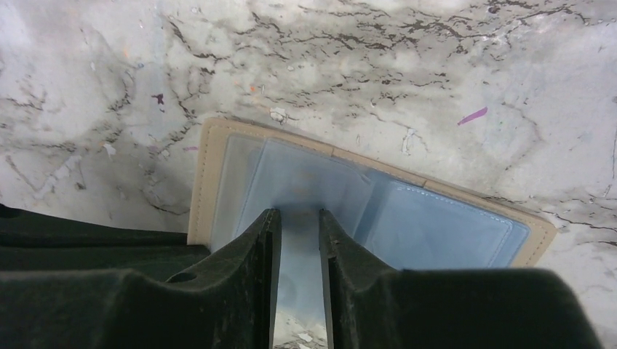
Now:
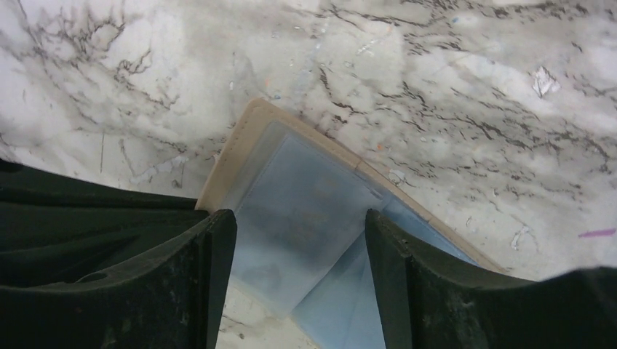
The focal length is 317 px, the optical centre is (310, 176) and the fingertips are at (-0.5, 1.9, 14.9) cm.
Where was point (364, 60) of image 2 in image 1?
[209, 1]
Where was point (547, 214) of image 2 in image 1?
[425, 111]
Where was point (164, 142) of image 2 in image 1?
[51, 146]
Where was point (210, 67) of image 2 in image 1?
[65, 52]
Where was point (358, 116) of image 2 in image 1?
[222, 63]
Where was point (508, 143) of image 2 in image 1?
[369, 48]
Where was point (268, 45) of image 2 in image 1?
[112, 11]
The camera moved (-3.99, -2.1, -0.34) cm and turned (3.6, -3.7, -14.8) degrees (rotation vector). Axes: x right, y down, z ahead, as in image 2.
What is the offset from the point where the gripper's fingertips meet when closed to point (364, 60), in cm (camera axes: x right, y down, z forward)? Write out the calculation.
In image 1: (209, 1)
Lens distortion: small
With the camera's turn undone = (209, 1) rotated by (-3.6, 3.7, 14.8) degrees = (277, 12)
Disparity in x = 277 − 364 = -87 px
Pixels from centre = 277 − 310 = -33 px
Depth = (focal length × move right − pixels from centre × move ahead) ÷ disparity = (317 × (-3.99) − (-33) × (-0.34)) ÷ (-87) = (-1264.83 − 11.22) ÷ (-87) = -1276.05 ÷ (-87) = 14.7 cm
Right of the camera = (x − centre x) × depth ÷ focal length = (364 − 310) × 14.7 ÷ 317 = 2.5 cm
Down from the camera = (y − centre y) × depth ÷ focal length = (60 − 176) × 14.7 ÷ 317 = -5.4 cm
Offset = (right, down, depth) − fingertips = (2.5, -5.4, 14.7) − (-0.5, 1.9, 14.9) = (3.0, -7.3, -0.2) cm
If I closed now, would that point be between the fingertips? no
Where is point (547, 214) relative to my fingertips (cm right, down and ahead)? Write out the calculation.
In image 1: (425, 111)
Lens distortion: small
With the camera's turn undone = (425, 111) rotated by (-3.6, 3.7, 14.8) degrees = (458, 164)
Disparity in x = 458 − 547 = -89 px
Pixels from centre = 458 − 310 = 148 px
Depth = (focal length × move right − pixels from centre × move ahead) ÷ disparity = (317 × (-3.99) − 148 × (-0.34)) ÷ (-89) = (-1264.83 − (-50.32)) ÷ (-89) = -1214.51 ÷ (-89) = 13.6 cm
Right of the camera = (x − centre x) × depth ÷ focal length = (547 − 310) × 13.6 ÷ 317 = 10.2 cm
Down from the camera = (y − centre y) × depth ÷ focal length = (214 − 176) × 13.6 ÷ 317 = 1.6 cm
Offset = (right, down, depth) − fingertips = (10.2, 1.6, 13.6) − (-0.5, 1.9, 14.9) = (10.7, -0.3, -1.3) cm
If I closed now, would that point be between the fingertips? no
